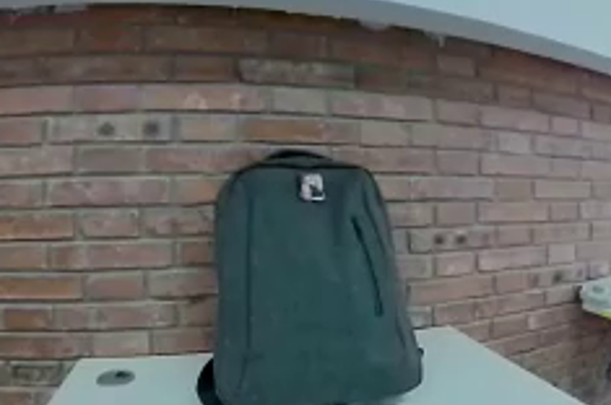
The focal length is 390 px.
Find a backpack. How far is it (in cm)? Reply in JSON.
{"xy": [313, 318], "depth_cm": 50.5}
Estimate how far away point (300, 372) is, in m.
0.486
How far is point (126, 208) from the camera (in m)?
0.672
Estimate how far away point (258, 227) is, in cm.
57.4
